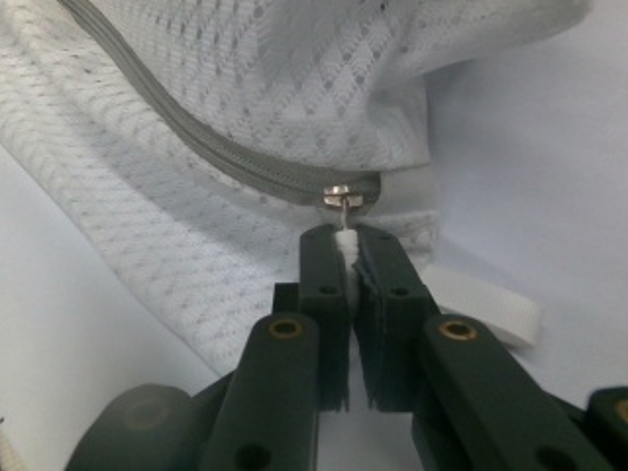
The distance from the camera to the spot at pixel <401, 59> is 11.7 cm.
The offset in depth of the spot at pixel <536, 59> relative to the spot at pixel <338, 122> is 3.4 cm.
The distance between the lens and the spot at pixel <154, 163> is 14.2 cm.
The spot at pixel <16, 165> sits 16.3 cm from the camera.
Measured from the camera, the spot at pixel <214, 287> is 12.2 cm away.
